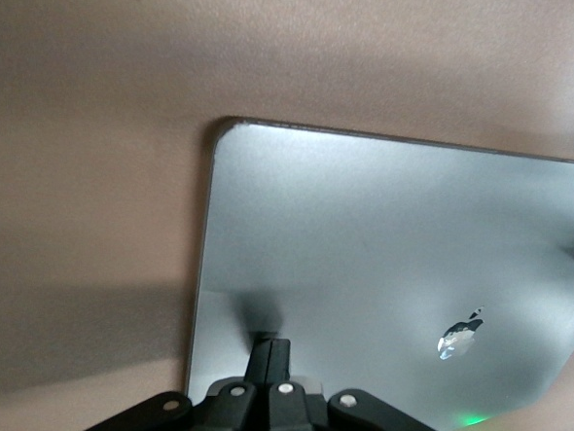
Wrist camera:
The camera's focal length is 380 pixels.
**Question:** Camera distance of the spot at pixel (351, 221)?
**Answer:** 15.6 cm

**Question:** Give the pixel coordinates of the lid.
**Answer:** (372, 234)

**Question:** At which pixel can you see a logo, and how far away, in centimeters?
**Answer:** (460, 335), 22.1 cm

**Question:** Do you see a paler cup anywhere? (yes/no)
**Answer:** No

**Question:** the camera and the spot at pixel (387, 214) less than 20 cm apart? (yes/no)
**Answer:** Yes

